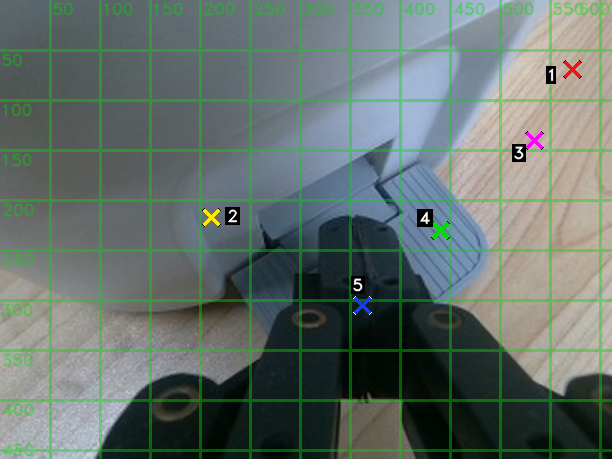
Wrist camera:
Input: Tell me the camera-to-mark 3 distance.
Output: 0.147 m or so.
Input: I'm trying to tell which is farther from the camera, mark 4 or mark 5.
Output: Looks like mark 4.
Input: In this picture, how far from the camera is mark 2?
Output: Around 0.080 m.
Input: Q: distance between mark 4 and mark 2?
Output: I get 0.054 m.
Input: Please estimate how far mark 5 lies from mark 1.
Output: roughly 0.149 m
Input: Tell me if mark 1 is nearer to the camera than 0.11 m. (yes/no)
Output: No.
